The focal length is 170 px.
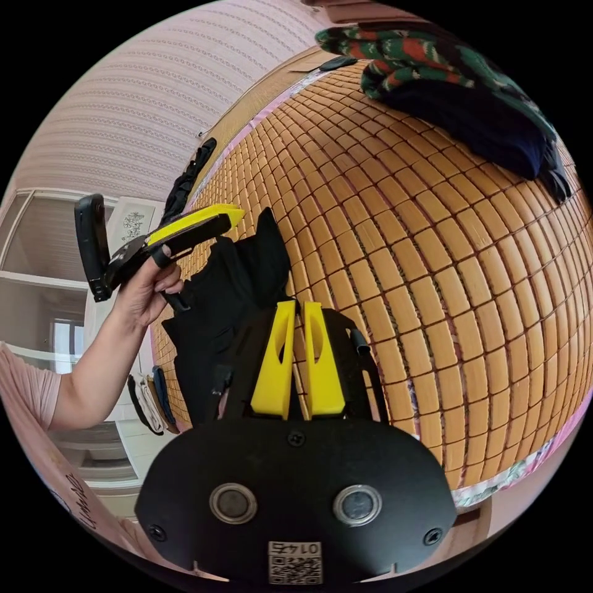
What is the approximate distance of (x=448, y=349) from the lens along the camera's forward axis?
0.387 ft

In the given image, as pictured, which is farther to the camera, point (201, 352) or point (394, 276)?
point (201, 352)

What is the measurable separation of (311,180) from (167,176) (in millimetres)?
1962

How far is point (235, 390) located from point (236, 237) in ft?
1.118

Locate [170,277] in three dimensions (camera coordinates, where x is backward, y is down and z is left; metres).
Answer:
(-0.189, -0.034, 0.167)

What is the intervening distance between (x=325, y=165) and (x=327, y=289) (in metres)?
0.192

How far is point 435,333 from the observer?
0.126m

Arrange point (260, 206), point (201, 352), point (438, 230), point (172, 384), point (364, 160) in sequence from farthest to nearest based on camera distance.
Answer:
1. point (172, 384)
2. point (201, 352)
3. point (260, 206)
4. point (364, 160)
5. point (438, 230)

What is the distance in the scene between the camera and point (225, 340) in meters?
0.326

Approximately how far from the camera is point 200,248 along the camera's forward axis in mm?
467

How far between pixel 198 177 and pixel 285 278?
92.1 centimetres

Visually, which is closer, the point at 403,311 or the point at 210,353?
the point at 403,311

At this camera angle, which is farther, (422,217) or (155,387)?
(155,387)

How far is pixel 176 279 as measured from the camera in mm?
196

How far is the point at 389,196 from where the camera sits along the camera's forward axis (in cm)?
15.8

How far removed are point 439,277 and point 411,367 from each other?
0.088m

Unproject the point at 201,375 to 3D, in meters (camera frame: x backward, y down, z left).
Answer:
(-0.383, 0.185, 0.249)

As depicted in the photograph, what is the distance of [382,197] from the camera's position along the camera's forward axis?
6.43 inches

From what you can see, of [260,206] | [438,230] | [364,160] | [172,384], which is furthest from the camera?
[172,384]

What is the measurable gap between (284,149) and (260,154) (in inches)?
3.78

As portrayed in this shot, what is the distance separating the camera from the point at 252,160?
1.135 ft

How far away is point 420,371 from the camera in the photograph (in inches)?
5.13

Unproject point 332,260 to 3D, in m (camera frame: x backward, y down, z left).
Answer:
(-0.198, -0.050, -0.040)
